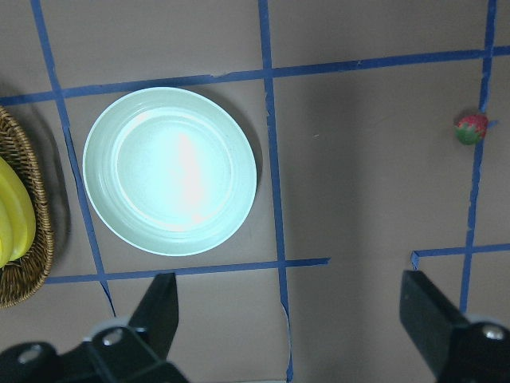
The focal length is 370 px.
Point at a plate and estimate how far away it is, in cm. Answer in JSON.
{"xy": [170, 171], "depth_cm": 44.1}
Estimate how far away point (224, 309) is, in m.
0.51
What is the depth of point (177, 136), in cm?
42.7
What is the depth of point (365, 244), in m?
0.47
